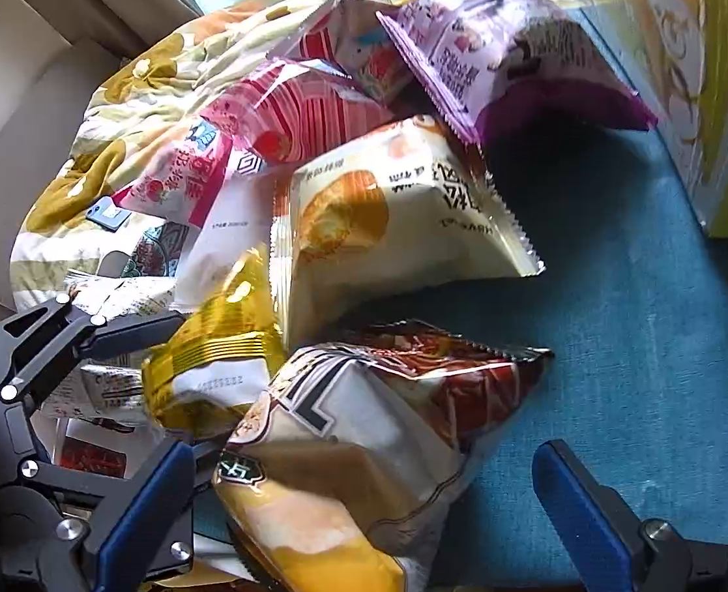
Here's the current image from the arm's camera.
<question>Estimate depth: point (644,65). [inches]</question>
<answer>5.8 inches</answer>
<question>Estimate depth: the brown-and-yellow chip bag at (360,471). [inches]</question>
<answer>3.9 inches</answer>
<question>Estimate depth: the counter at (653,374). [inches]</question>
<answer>4.9 inches</answer>
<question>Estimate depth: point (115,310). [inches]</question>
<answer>8.1 inches</answer>
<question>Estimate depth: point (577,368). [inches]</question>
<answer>5.5 inches</answer>
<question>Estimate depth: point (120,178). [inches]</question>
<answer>31.1 inches</answer>
